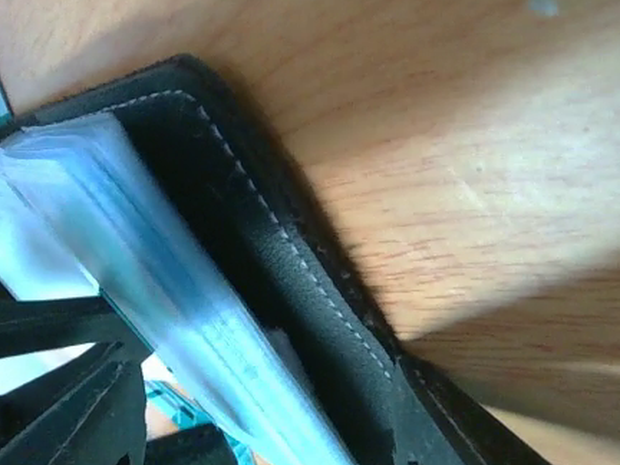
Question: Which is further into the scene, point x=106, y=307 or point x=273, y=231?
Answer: point x=106, y=307

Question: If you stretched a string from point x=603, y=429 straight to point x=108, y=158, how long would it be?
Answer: 7.9 centimetres

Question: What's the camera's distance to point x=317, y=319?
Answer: 9.3 centimetres

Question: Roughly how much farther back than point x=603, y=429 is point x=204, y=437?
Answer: 4.1 centimetres

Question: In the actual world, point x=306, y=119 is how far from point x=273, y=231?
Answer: 2.0 centimetres

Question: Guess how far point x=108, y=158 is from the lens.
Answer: 8.3 centimetres

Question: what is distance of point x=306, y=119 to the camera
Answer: 6.9 centimetres

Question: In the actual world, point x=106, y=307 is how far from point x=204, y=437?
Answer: 4.7 centimetres

